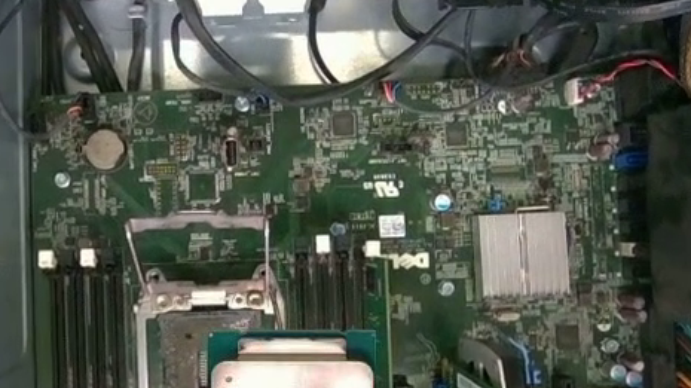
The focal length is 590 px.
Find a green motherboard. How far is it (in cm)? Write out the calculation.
Location: (364, 191)
Endpoints: (34, 280), (623, 281)
Size in pixels = sqrt((623 - 34)^2 + (281 - 280)^2) = 589 px
Real size ≈ 30.1 cm
Distance from the camera = focal length * real size / size in pixels = 590 * 30.1 / 589 = 30.2 cm
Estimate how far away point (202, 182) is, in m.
0.30
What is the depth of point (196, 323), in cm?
29.6
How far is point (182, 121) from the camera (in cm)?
30.5
